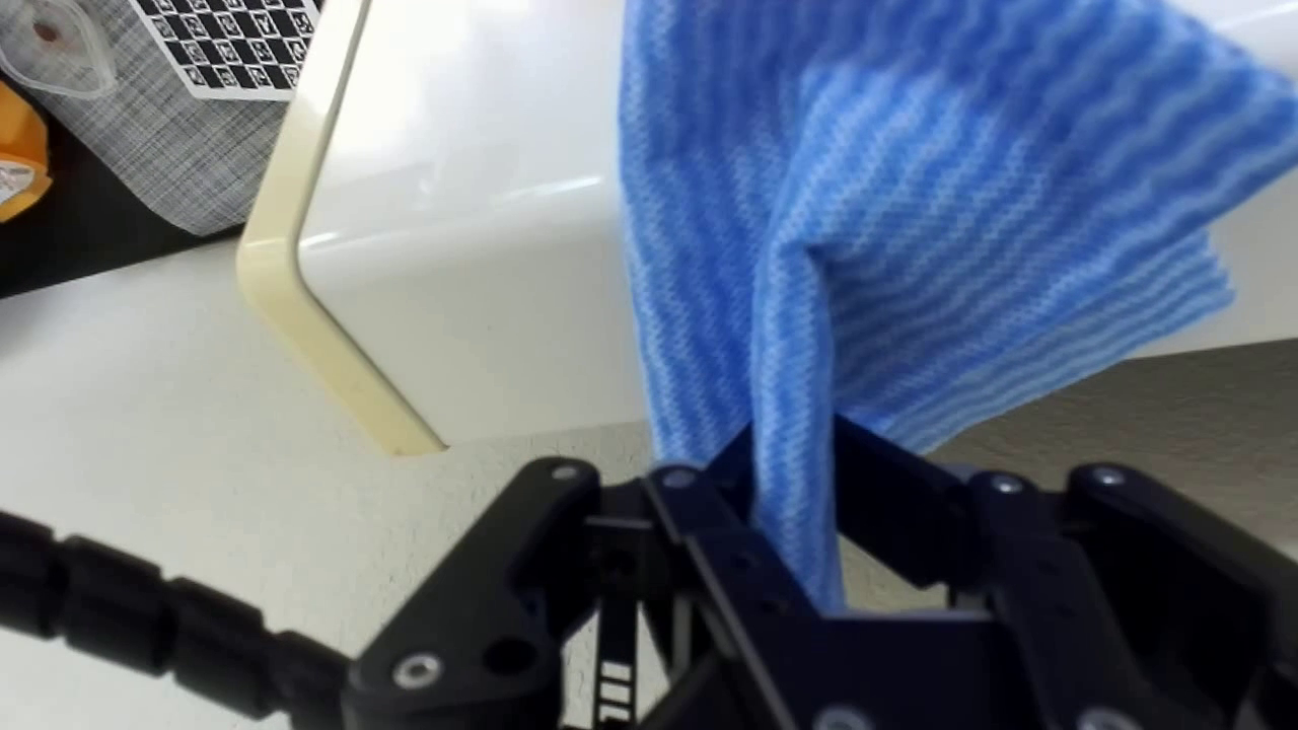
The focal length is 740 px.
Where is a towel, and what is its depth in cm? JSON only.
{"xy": [935, 173], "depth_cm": 13.8}
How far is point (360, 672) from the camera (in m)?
0.083
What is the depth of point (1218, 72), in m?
0.123
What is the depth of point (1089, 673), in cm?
7.5
